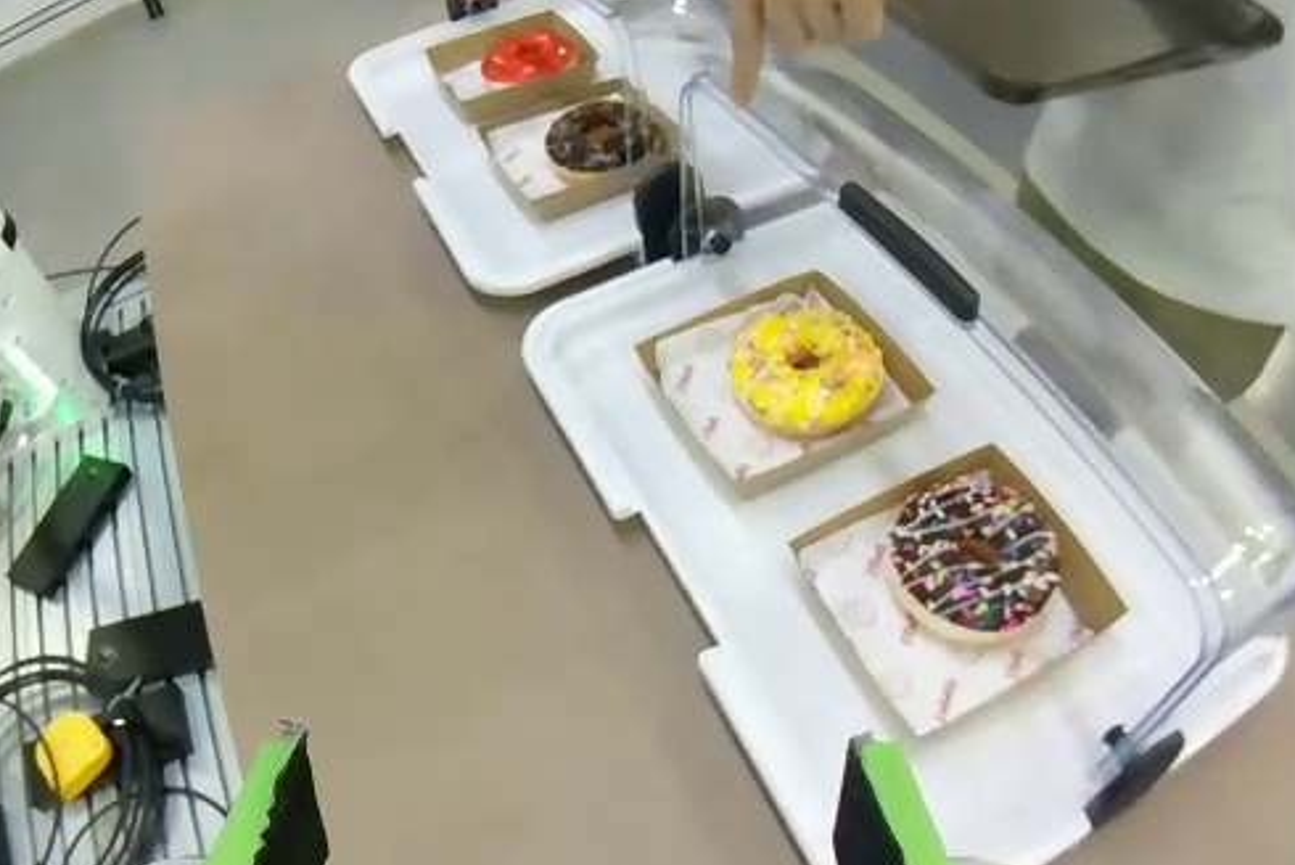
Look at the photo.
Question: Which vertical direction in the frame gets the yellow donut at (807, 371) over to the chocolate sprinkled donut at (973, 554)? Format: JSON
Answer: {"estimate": "down"}

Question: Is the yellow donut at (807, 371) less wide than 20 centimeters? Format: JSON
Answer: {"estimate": true}

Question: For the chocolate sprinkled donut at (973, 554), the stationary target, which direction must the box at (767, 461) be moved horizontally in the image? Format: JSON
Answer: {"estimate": "right"}

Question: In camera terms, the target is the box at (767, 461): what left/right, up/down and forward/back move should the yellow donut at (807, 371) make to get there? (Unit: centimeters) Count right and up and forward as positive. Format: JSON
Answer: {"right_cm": -2.3, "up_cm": -5.4, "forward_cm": 0.8}

